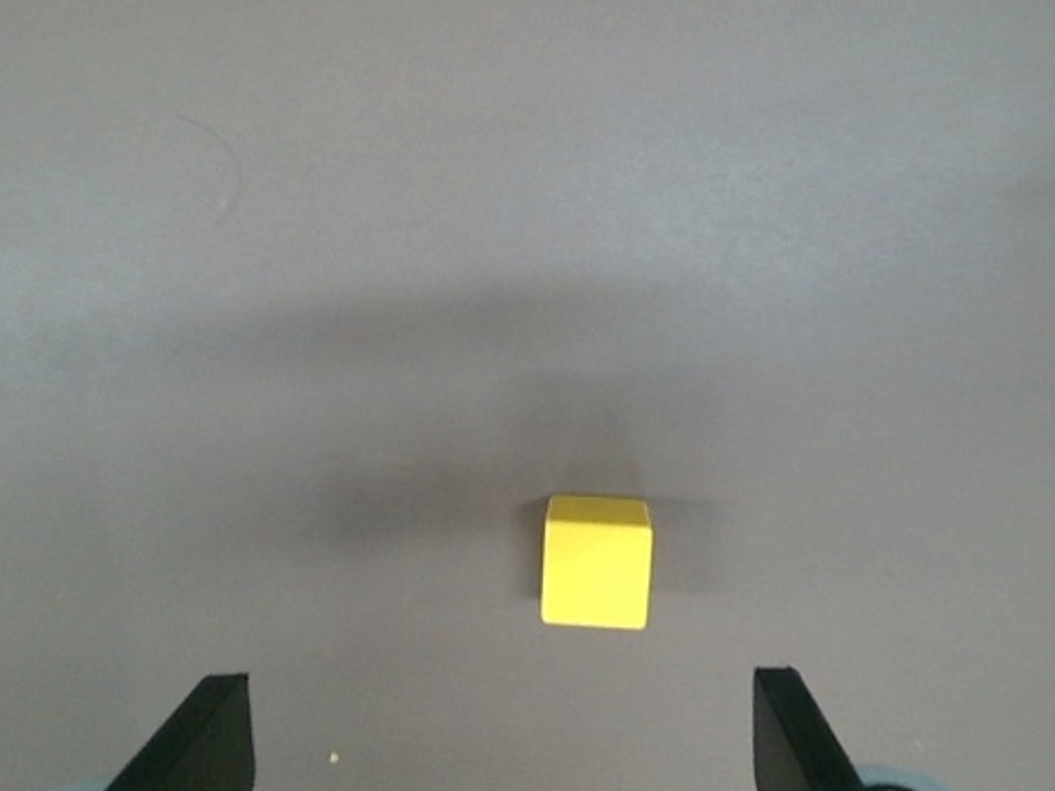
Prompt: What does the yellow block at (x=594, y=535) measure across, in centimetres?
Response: Somewhere near 4.9 cm.

